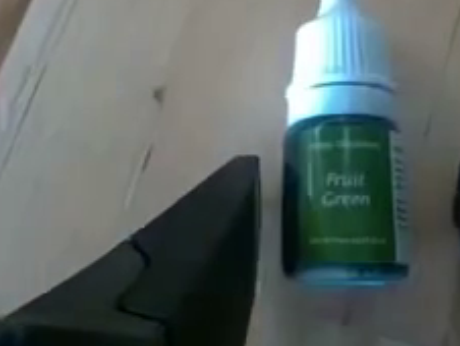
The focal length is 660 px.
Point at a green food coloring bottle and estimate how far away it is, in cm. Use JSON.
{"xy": [349, 174], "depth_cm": 9.4}
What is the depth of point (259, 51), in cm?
11.9
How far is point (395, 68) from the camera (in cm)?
11.7
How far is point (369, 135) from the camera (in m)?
0.10
